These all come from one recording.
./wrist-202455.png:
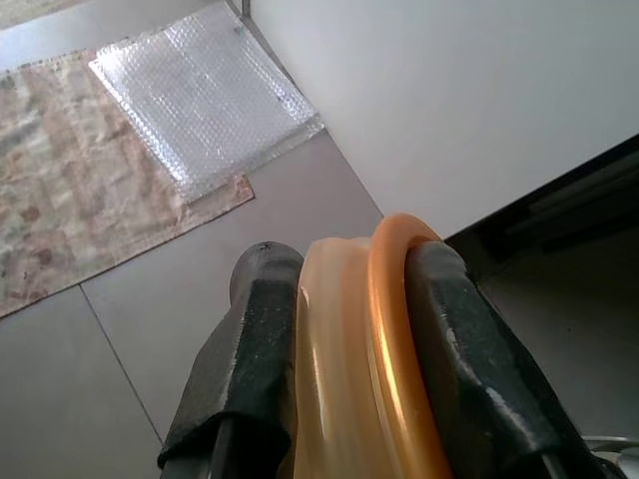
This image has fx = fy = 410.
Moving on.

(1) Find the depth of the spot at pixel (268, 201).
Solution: 27.4 in
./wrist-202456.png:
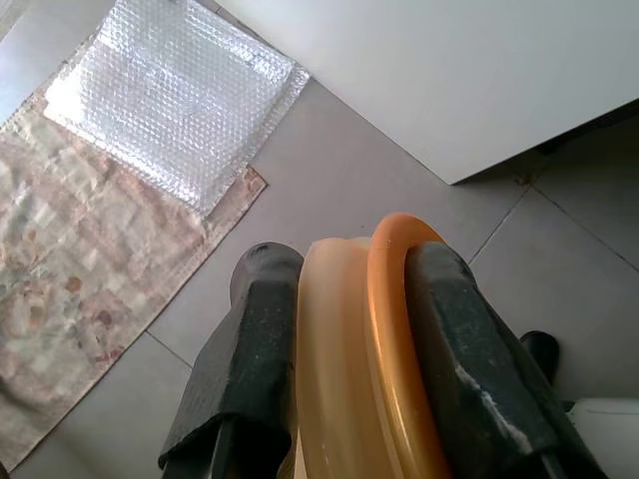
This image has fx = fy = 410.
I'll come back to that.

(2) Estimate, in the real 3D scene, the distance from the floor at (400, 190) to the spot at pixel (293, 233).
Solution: 7.3 in
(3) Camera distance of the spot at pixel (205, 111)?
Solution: 24.9 in
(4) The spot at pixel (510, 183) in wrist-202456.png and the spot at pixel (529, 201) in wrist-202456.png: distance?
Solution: 1.7 in
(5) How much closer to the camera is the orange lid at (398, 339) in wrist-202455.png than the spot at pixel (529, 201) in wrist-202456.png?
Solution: 23.2 in
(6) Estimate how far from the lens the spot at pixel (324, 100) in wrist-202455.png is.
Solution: 27.1 in
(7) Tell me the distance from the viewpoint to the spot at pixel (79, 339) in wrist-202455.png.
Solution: 23.7 in
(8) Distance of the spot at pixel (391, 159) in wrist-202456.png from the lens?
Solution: 25.6 in
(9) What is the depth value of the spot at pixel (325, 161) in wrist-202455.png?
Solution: 28.8 in
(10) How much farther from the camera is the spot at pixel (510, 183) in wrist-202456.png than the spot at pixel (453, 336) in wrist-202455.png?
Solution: 23.4 in
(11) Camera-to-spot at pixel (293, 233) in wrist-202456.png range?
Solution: 25.4 in
